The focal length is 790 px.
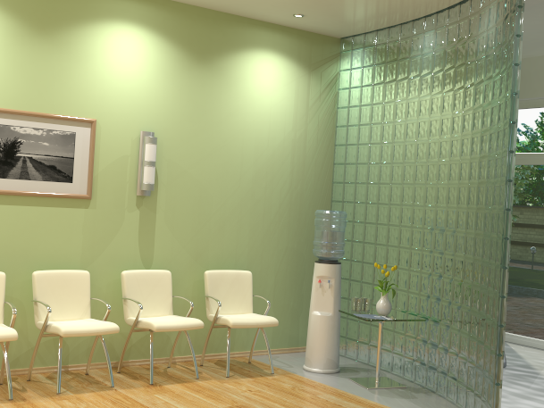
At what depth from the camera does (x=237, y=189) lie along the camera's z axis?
25.6 ft

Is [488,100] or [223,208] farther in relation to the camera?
[223,208]

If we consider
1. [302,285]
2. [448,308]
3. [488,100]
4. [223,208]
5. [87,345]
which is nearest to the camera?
[488,100]

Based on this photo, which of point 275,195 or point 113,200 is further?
point 275,195

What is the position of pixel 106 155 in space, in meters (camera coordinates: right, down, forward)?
(-1.45, -0.42, 7.05)

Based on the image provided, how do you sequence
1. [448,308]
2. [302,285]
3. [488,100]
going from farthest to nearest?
[302,285]
[448,308]
[488,100]

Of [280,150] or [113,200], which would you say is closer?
[113,200]

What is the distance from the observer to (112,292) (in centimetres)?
713

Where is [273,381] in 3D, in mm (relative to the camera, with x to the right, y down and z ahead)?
(18, 1541, 6889)

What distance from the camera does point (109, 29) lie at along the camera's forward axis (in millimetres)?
7018

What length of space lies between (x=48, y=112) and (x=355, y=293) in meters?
3.44

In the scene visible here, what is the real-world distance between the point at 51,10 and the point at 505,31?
12.2 ft

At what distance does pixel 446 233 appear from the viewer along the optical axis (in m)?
6.68

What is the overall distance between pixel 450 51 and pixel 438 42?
25 centimetres

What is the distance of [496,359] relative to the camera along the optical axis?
5.35 m

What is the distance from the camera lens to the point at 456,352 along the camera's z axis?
638 centimetres

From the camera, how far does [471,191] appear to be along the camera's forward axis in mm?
6276

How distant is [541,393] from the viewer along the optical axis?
22.7 ft

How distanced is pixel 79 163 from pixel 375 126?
289cm

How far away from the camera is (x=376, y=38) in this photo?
7946 millimetres

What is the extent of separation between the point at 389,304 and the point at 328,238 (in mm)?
852

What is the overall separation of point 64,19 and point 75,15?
4.0 inches

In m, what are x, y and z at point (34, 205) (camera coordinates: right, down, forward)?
(-1.97, 0.01, 6.72)
